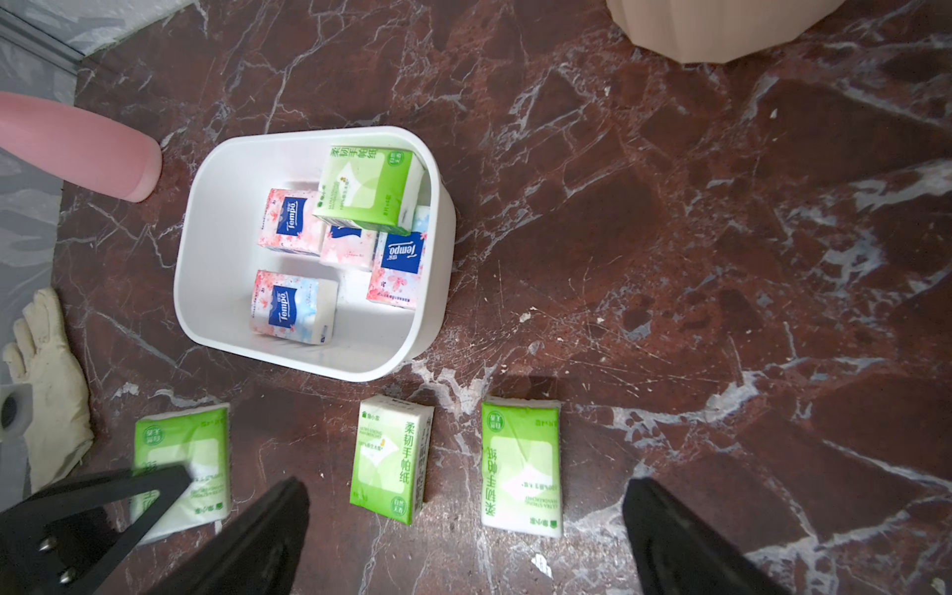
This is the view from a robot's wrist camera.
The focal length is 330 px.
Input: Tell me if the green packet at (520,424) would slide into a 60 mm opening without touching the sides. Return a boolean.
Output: True
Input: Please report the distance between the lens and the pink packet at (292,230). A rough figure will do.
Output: Approx. 295 mm.
